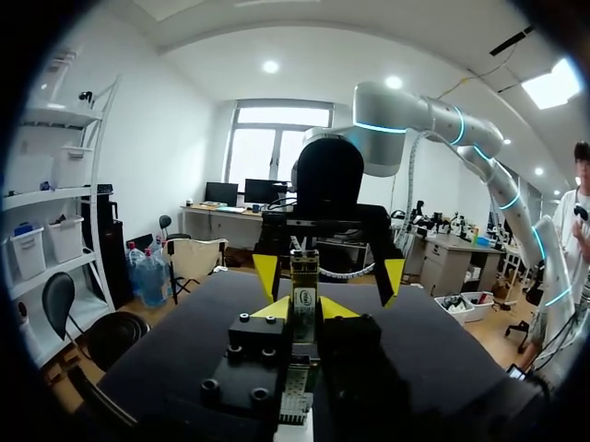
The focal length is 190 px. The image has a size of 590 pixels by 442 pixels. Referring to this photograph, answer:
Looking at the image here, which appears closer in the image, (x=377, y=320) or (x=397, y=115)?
(x=397, y=115)

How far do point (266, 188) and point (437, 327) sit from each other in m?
2.69

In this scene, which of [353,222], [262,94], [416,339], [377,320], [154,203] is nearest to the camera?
[353,222]

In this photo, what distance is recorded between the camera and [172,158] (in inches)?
80.66

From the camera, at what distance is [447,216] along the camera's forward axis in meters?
2.54

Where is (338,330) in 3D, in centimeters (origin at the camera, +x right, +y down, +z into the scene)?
(1.6, 4.8, 7.8)

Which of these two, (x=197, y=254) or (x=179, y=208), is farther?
(x=179, y=208)

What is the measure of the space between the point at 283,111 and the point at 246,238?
7.267ft

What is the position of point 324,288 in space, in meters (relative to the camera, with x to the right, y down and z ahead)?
(0.061, 0.184, 0.538)

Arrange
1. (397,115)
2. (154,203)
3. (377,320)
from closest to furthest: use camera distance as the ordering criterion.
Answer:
(397,115)
(377,320)
(154,203)

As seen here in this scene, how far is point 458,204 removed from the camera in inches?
95.18

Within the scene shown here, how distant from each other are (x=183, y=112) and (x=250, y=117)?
1.23 m

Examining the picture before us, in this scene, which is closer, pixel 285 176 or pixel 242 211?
pixel 242 211

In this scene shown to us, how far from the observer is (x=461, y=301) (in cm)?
134.2

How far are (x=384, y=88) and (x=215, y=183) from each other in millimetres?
3178

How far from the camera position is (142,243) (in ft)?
5.25

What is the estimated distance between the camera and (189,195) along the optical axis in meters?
2.58

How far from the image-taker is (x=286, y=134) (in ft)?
9.67

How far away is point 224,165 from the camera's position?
3.04 meters

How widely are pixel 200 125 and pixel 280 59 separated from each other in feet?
5.40

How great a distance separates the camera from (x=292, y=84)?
221.7 cm

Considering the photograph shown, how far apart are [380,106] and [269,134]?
3.11 m

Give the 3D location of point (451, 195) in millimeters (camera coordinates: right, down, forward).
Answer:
(2443, -490, 2512)
